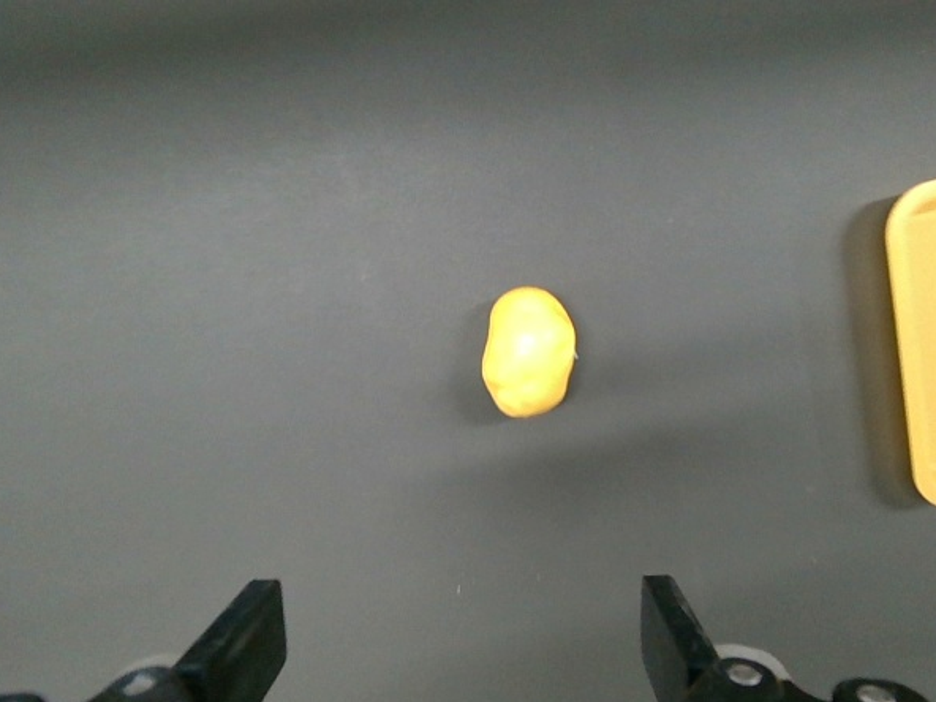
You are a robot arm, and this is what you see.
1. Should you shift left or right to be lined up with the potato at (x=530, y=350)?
It's right for the potato at (x=530, y=350).
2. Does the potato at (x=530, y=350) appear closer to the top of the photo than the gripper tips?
Yes.
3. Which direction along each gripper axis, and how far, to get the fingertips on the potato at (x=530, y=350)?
Move 0.029 m right, 0.064 m up and 0.269 m forward.
